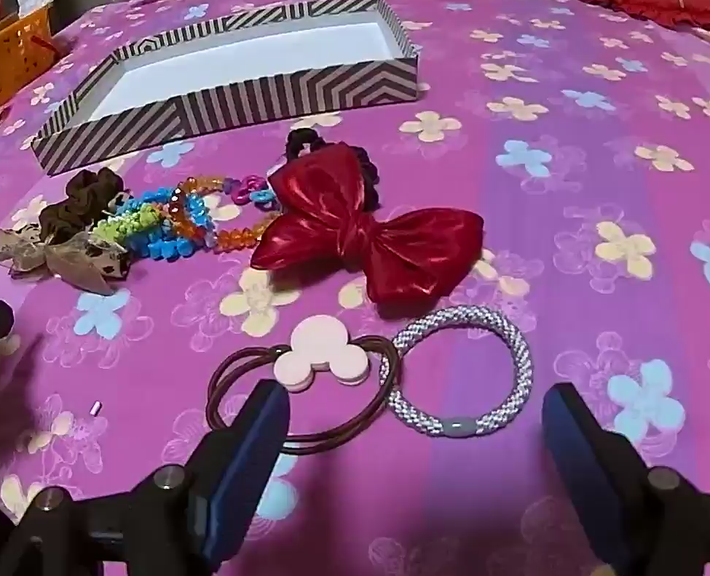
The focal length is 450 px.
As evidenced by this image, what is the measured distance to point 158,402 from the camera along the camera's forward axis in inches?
6.82

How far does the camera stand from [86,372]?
18.6 cm

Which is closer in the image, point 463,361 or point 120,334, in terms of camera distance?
point 463,361

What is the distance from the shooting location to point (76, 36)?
670 millimetres

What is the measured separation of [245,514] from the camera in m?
0.083

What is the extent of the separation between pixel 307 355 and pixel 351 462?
4.6 centimetres

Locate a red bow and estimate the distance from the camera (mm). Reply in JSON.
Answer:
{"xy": [370, 229], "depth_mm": 198}

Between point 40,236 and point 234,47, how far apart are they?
1.080ft

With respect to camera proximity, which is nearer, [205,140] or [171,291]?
[171,291]

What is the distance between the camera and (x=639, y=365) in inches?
6.17

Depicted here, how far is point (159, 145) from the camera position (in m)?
0.317

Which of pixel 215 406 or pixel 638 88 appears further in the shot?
pixel 638 88

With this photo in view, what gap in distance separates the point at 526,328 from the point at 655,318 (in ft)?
0.214

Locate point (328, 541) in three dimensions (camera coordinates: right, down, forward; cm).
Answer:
(-1.1, 8.5, 13.3)

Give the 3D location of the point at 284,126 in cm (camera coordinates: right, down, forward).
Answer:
(-5.4, -11.6, 30.8)

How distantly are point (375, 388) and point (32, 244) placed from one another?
0.730 ft

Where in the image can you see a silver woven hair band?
[464,381]

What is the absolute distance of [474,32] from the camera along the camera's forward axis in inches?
16.62

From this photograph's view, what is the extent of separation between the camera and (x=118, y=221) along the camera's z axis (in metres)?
0.222

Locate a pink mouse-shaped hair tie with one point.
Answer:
[322,353]
